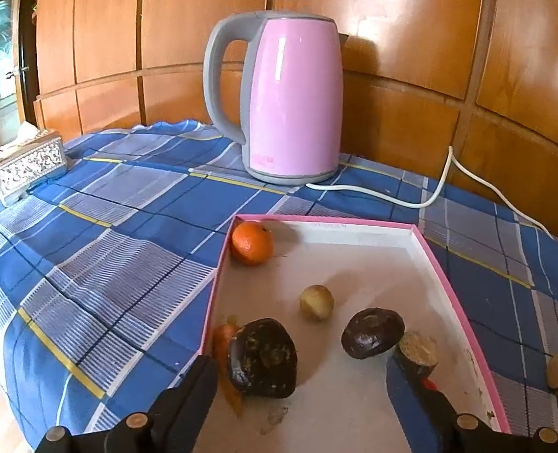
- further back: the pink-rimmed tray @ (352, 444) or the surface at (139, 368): The surface at (139, 368).
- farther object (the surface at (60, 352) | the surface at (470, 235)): The surface at (470, 235).
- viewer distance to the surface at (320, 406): 165 mm.
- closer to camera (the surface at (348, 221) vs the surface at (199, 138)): The surface at (348, 221).
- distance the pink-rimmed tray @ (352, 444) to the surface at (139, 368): 155 mm.
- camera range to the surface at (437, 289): 236 mm.
